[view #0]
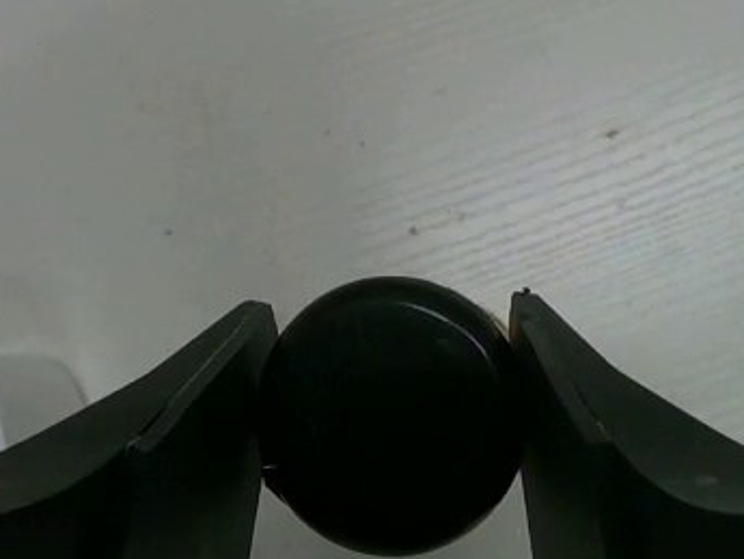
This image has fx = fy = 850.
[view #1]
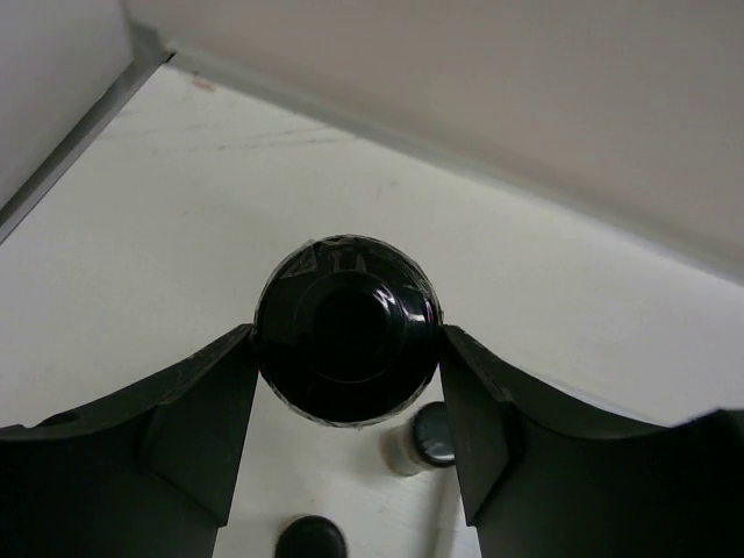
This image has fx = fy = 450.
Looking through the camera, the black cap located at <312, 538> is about 248 millimetres away.
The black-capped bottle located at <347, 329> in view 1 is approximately 55 millimetres in width.
